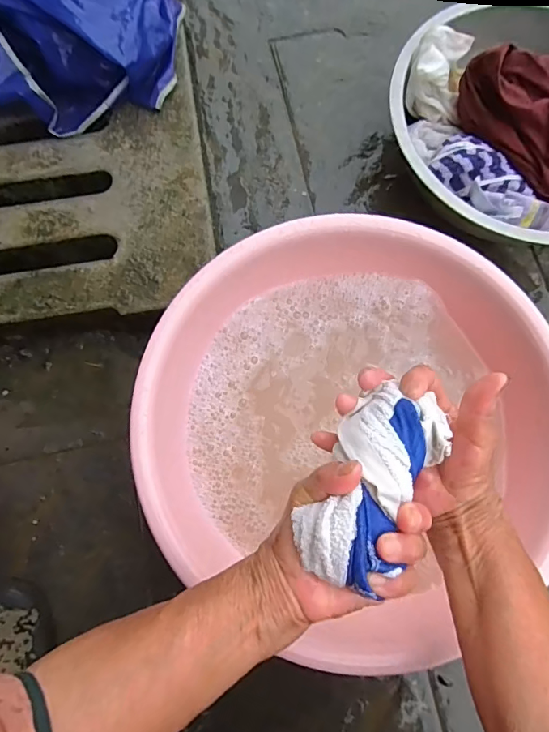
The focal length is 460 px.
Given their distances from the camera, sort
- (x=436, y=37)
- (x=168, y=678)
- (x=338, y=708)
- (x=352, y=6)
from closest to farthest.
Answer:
(x=168, y=678)
(x=338, y=708)
(x=436, y=37)
(x=352, y=6)

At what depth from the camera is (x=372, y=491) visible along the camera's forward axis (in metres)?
0.293

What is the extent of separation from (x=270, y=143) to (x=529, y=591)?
2.174 ft

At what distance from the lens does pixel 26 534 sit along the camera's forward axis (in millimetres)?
570

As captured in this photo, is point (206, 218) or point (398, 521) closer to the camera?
point (398, 521)

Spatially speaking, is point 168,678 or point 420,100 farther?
point 420,100

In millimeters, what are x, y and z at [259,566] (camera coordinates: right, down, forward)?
(-10, 136, 312)

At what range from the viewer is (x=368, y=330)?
55.5cm

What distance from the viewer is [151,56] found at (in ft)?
2.025

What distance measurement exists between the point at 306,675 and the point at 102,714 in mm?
352

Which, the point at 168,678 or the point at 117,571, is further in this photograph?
the point at 117,571

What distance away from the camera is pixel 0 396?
617 millimetres

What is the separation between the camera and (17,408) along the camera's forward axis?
0.616 meters

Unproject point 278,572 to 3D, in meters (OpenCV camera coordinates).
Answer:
(0.003, 0.137, 0.304)

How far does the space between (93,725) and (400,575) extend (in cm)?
19.3

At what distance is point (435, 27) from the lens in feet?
1.915

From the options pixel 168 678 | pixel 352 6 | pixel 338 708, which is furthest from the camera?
pixel 352 6

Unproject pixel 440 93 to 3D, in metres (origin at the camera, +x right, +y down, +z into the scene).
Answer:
(0.226, -0.370, 0.620)

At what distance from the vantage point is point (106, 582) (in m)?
0.555

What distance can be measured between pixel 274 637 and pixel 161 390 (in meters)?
0.252

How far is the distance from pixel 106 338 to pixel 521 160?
588mm

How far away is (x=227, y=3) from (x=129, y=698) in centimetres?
95.7

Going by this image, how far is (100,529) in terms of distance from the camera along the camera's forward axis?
1.866 feet
